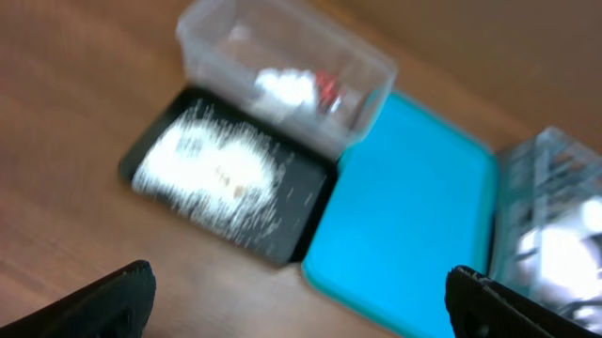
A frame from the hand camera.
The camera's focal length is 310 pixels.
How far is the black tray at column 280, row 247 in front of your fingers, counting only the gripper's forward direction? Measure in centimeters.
27.3 centimeters.
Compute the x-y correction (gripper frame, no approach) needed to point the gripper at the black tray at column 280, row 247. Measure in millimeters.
Left 31 millimeters, then down 220 millimeters.
